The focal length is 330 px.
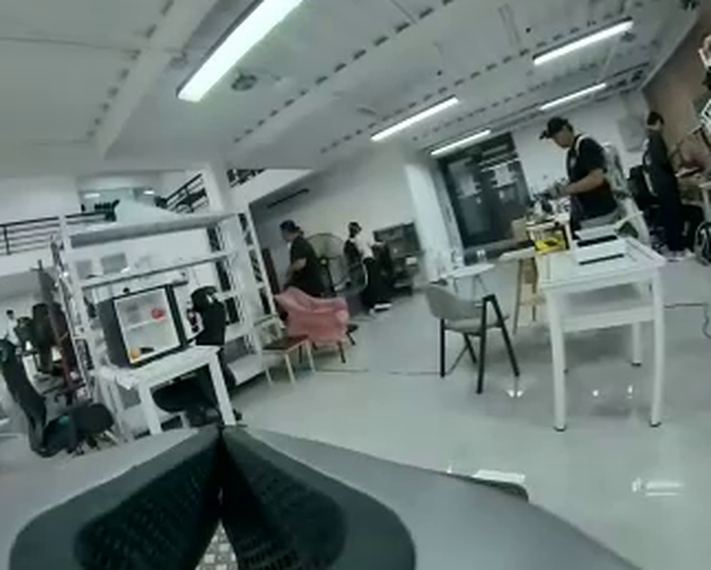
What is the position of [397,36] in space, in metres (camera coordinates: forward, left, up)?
(2.635, -0.512, 2.149)

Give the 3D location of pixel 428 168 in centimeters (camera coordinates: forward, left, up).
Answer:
(532.7, -120.4, 180.5)

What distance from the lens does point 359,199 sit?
5.02 meters

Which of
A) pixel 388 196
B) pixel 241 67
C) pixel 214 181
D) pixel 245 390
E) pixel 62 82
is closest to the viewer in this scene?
pixel 62 82

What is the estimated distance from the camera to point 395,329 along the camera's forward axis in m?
4.12

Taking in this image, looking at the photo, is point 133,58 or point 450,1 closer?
point 133,58

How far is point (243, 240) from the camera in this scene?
3.66 m

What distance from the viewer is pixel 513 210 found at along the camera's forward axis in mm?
5478

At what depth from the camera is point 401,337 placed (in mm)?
3749

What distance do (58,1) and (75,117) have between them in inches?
50.53

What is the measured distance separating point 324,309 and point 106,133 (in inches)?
108.41

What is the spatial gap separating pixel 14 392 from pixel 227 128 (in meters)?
3.30

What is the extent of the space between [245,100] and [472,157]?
3.98 metres

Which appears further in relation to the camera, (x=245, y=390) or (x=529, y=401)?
(x=245, y=390)

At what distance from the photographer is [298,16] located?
6.499ft

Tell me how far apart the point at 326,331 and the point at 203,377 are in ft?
5.38

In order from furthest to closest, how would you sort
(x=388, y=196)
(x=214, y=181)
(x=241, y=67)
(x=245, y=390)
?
(x=388, y=196)
(x=214, y=181)
(x=245, y=390)
(x=241, y=67)

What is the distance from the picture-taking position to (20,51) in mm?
997

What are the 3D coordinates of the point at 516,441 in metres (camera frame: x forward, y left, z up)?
(1.685, -0.856, -0.777)

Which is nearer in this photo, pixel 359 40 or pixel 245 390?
pixel 359 40

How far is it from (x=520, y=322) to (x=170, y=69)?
3.77m

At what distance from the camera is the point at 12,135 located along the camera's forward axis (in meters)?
1.58

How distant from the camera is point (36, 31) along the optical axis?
0.96 meters
